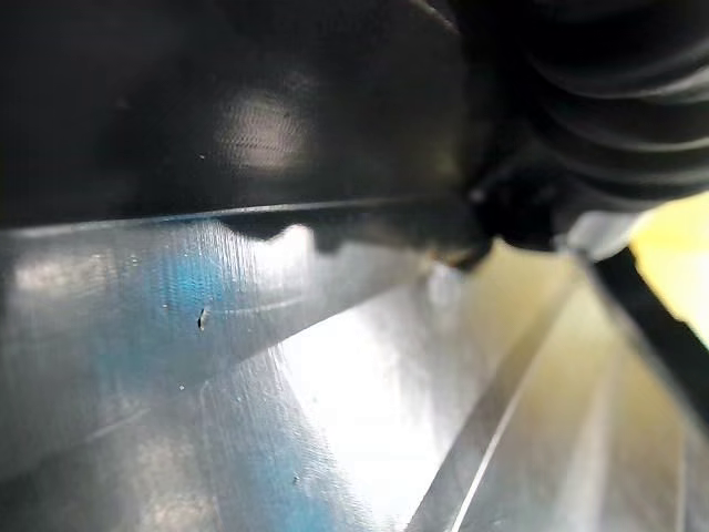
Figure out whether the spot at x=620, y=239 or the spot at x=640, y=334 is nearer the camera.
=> the spot at x=620, y=239
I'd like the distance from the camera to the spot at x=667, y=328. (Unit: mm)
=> 121 millimeters
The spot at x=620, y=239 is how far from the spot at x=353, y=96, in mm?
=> 88 millimeters
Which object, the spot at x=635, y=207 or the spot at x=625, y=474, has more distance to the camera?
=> the spot at x=625, y=474
